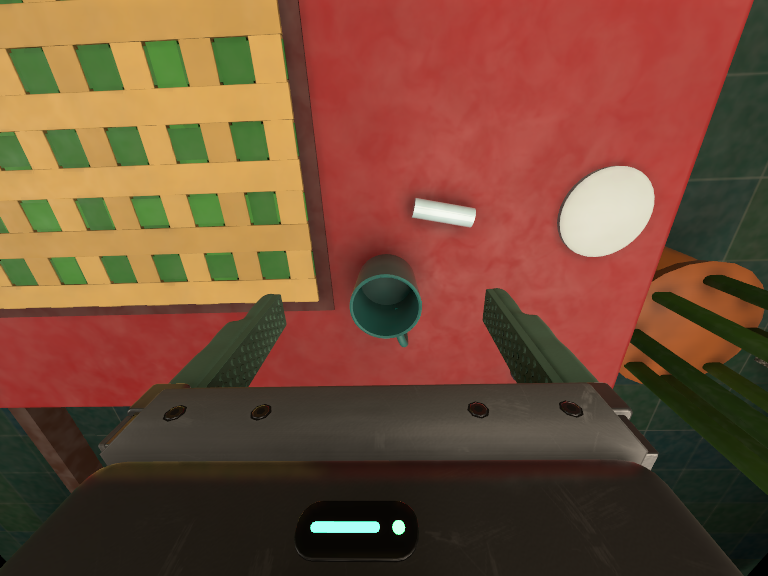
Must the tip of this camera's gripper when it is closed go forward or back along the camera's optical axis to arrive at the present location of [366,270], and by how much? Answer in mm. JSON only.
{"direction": "forward", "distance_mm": 220}

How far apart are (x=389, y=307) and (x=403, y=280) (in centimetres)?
11.0

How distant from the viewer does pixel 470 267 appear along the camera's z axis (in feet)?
1.429

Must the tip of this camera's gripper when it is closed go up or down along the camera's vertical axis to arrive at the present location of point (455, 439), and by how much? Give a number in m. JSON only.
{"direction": "down", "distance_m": 0.021}

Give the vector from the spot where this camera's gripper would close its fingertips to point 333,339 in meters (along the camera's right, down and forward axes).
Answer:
(-0.084, 0.076, 0.328)

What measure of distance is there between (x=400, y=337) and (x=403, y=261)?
107mm

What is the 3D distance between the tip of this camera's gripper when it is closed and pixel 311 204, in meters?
0.284

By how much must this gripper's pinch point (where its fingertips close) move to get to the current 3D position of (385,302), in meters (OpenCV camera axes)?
(0.003, 0.012, 0.292)

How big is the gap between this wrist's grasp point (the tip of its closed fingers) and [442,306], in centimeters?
31.4

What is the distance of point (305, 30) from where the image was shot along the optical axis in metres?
0.326

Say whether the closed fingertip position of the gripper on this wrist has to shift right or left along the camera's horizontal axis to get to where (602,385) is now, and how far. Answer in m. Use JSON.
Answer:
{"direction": "right", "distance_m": 0.066}

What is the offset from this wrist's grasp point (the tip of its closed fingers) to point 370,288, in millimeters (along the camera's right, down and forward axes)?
(-20, -10, 282)

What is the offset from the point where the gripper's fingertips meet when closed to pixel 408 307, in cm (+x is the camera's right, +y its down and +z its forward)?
(3.6, 1.7, 25.4)

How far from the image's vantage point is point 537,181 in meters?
0.385

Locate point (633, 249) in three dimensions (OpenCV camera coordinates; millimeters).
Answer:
(357, -55, 420)

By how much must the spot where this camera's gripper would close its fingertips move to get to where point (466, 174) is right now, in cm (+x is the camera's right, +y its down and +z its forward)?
(10.9, -15.9, 22.0)

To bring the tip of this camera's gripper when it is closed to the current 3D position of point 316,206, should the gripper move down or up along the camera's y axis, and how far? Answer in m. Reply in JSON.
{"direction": "up", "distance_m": 0.122}

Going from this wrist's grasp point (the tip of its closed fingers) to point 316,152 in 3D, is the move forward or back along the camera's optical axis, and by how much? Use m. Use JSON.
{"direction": "forward", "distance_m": 0.213}

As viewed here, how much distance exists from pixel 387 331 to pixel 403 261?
0.333 feet

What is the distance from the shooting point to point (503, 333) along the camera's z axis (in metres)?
0.132
